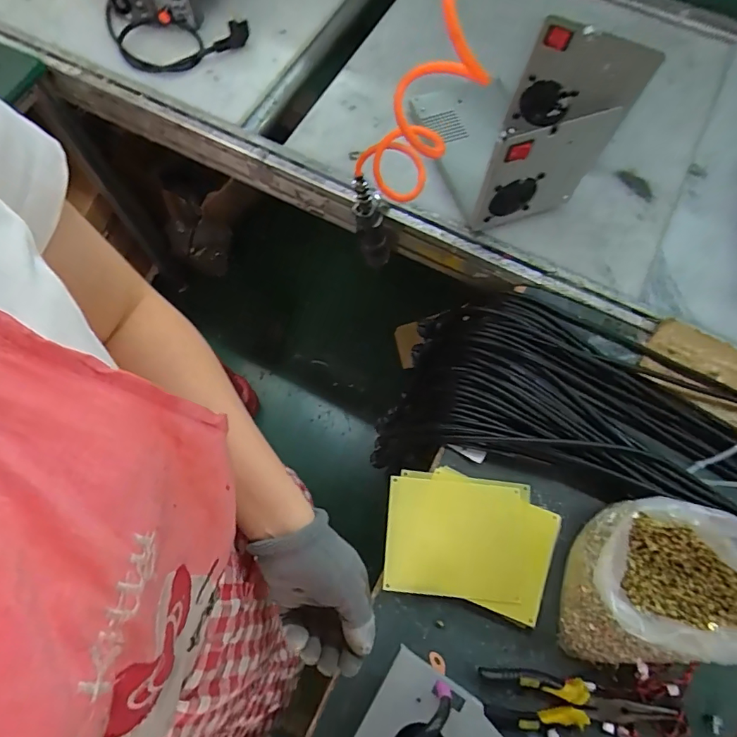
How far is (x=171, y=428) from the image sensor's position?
222 millimetres

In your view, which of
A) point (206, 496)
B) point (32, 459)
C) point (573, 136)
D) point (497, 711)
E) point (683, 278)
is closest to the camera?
point (32, 459)

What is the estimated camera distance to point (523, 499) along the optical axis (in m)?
0.56

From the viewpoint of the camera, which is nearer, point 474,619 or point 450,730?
point 450,730

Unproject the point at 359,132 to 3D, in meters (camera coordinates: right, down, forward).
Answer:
(-0.014, -0.384, 0.765)

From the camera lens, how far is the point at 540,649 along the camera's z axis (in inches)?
20.08

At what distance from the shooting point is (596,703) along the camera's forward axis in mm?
484

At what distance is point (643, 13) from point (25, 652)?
121.9 centimetres

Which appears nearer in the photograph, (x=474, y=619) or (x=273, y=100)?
(x=474, y=619)

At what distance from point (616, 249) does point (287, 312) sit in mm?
1054

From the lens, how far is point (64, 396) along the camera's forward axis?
17.5 cm

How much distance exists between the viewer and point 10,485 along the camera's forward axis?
0.511 ft

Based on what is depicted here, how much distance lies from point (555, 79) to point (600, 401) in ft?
1.48

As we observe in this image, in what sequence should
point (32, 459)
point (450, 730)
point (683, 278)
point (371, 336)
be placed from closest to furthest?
point (32, 459)
point (450, 730)
point (683, 278)
point (371, 336)

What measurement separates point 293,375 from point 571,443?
97.1 cm

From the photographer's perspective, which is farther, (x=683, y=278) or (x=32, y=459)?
(x=683, y=278)

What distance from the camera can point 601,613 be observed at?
45.0 centimetres

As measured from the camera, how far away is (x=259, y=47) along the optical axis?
82.3cm

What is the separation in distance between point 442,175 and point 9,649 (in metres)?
0.74

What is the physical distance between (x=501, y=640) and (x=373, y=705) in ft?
0.55

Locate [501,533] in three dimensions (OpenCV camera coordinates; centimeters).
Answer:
(15.4, 19.1, 54.3)

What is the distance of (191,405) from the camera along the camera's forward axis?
229 millimetres

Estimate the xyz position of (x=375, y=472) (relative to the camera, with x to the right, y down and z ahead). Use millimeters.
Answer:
(18, 282, 1272)
